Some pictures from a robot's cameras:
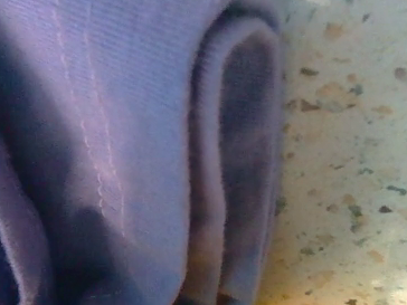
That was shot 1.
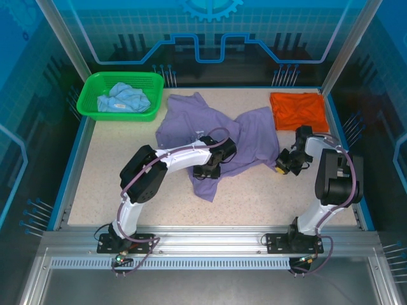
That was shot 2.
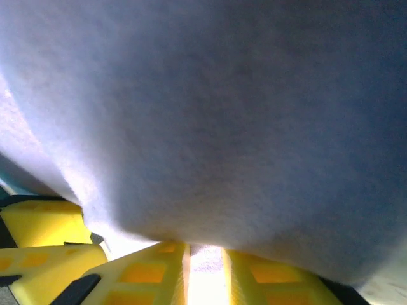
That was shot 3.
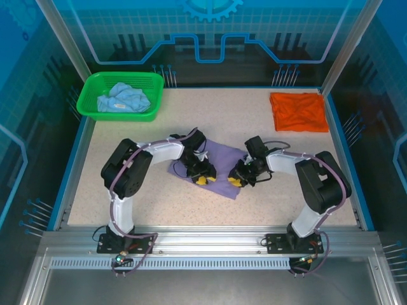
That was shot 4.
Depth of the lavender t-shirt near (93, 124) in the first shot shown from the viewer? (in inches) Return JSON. {"answer_in": 2.5}
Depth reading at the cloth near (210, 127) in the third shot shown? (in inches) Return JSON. {"answer_in": 2.5}
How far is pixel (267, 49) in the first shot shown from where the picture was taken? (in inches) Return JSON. {"answer_in": 2.2}
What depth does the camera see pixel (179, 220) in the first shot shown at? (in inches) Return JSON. {"answer_in": 2.4}
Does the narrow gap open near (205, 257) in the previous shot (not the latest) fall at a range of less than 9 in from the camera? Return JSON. {"answer": true}
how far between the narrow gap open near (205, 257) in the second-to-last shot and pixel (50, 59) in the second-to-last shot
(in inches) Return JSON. {"answer_in": 3.5}
